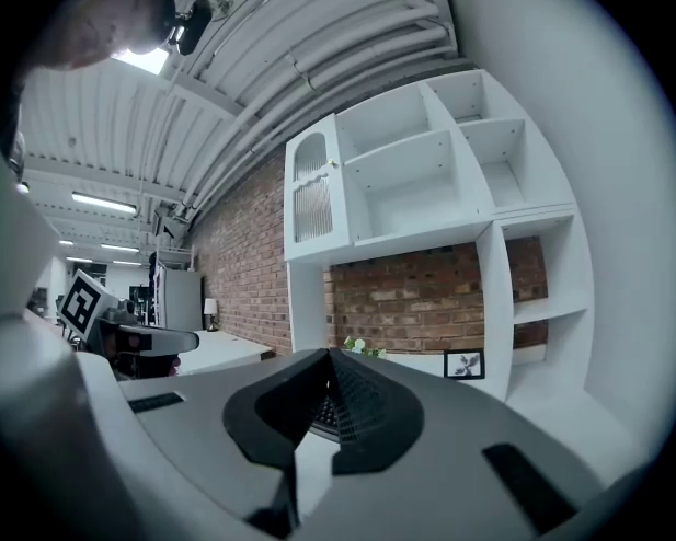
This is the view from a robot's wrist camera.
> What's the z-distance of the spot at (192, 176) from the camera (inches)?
58.8 in
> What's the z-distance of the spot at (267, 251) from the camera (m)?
1.201 m
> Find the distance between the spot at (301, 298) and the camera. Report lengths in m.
0.680 m
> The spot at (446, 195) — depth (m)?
0.564 m
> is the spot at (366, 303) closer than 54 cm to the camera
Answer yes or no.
no
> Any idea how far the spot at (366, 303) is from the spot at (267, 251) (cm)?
84.7 cm
